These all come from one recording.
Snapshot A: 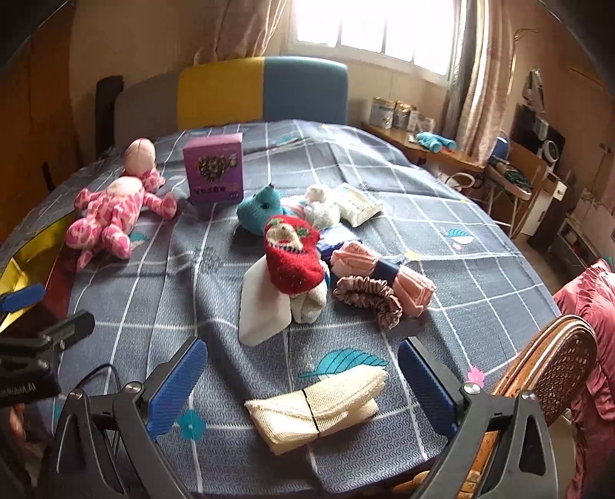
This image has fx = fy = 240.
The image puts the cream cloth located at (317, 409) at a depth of 15.1 cm.
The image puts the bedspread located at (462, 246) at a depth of 37.0 cm.
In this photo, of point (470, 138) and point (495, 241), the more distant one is point (470, 138).
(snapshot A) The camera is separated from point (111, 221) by 26.8 cm.
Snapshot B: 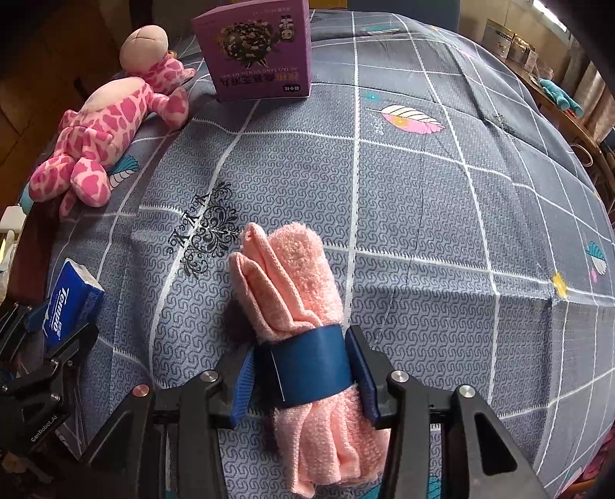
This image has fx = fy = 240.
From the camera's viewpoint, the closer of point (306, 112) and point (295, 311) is point (295, 311).
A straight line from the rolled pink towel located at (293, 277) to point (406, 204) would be 10.5 cm long.
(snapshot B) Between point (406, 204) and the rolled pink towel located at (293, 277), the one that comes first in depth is the rolled pink towel located at (293, 277).
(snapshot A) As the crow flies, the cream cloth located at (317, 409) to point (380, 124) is 131.8 cm.
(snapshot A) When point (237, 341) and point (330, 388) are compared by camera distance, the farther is point (237, 341).
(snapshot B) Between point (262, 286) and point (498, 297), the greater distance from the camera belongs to point (498, 297).
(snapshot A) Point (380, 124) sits 104.9 cm from the camera.
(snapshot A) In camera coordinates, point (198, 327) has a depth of 21.7 cm.
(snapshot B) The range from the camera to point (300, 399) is 7.7 cm.
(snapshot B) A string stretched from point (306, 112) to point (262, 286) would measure 18.3 cm.
